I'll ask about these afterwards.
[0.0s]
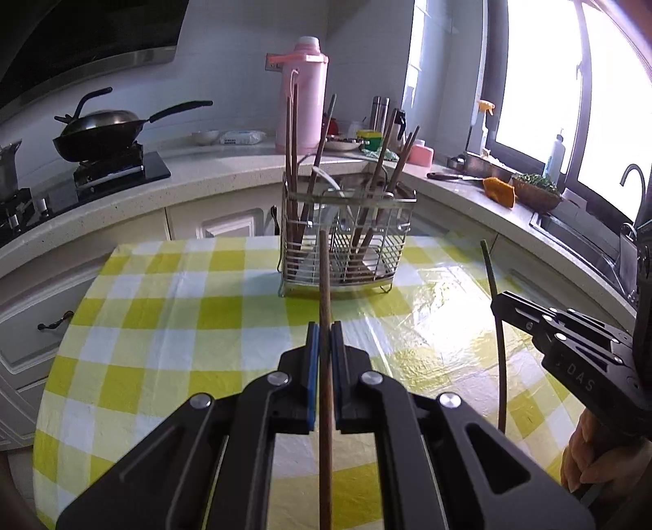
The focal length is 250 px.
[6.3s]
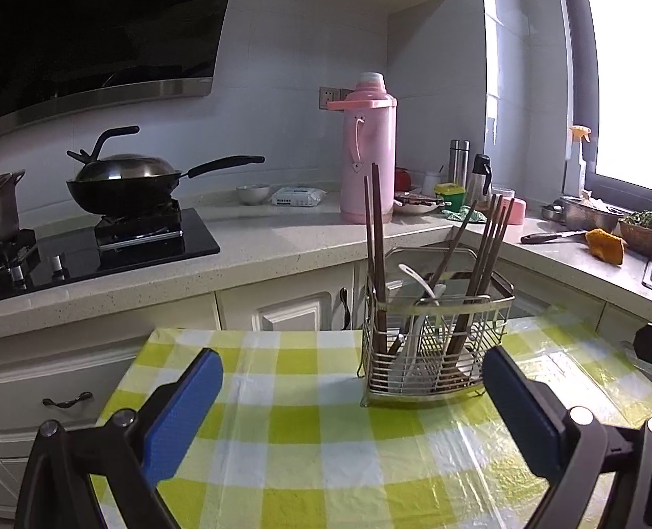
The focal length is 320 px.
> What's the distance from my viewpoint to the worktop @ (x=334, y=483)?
24.6 cm
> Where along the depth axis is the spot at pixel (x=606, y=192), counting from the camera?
82.9 cm
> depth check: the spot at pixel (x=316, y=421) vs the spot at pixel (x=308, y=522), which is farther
the spot at pixel (x=316, y=421)
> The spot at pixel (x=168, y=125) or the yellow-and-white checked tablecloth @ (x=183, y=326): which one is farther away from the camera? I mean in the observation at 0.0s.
the spot at pixel (x=168, y=125)
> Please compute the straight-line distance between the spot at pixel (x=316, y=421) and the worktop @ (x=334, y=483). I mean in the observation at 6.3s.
8.5 cm
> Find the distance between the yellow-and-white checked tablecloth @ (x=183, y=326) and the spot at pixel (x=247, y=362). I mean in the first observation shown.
9.8 cm
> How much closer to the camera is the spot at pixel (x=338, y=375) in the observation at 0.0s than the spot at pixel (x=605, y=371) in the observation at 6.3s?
25.0 cm
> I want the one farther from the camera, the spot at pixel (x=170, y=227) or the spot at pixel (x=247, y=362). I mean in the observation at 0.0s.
the spot at pixel (x=170, y=227)
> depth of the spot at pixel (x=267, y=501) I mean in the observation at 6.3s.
22.5 cm
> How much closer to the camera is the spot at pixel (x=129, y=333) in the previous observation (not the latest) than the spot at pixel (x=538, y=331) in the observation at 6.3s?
22.7 cm
